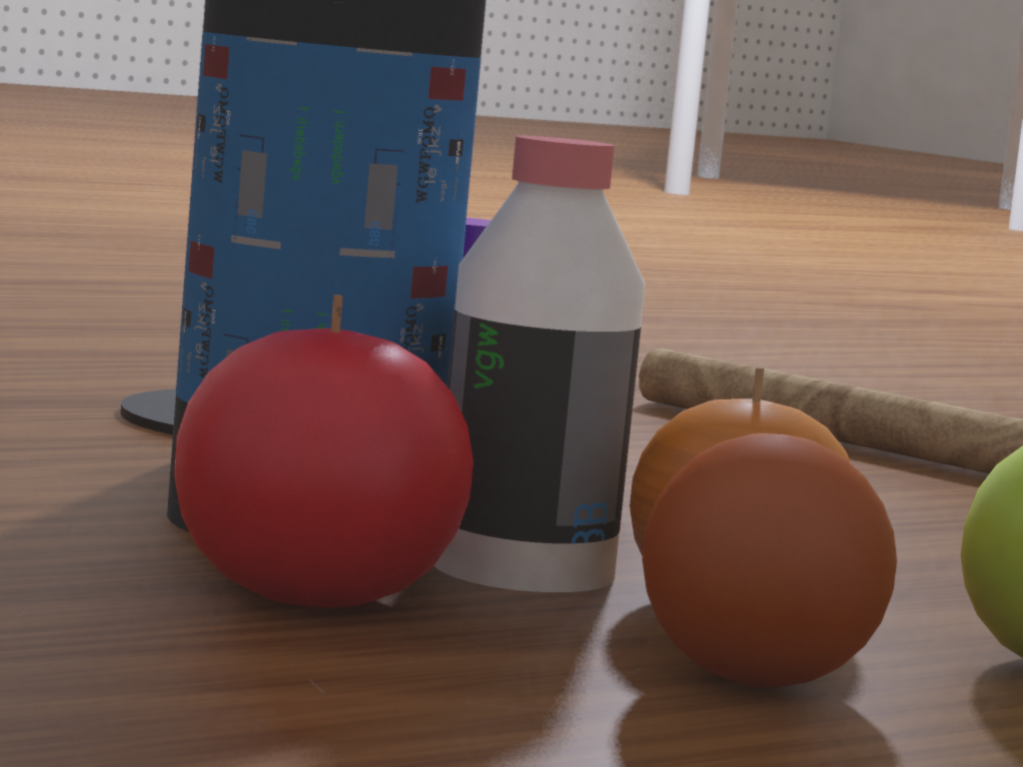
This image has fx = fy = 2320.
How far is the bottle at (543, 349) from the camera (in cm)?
69.3
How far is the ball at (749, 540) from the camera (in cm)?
59.1
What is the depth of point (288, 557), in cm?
62.0
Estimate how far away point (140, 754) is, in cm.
51.1
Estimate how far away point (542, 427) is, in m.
0.686
